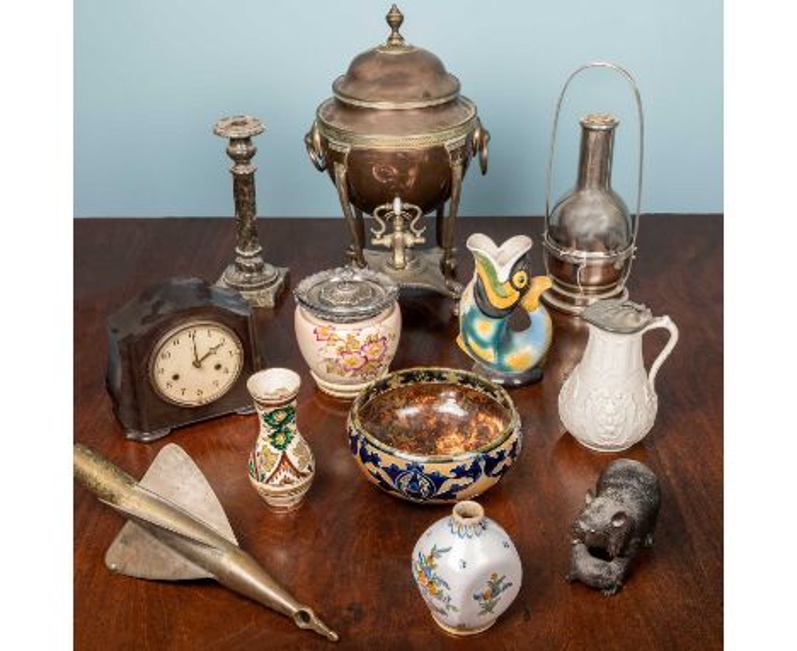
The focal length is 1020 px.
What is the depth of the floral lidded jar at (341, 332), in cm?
137.5
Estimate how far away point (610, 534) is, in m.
1.061
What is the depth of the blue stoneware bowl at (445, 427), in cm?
127.8
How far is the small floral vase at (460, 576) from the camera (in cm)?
97.7
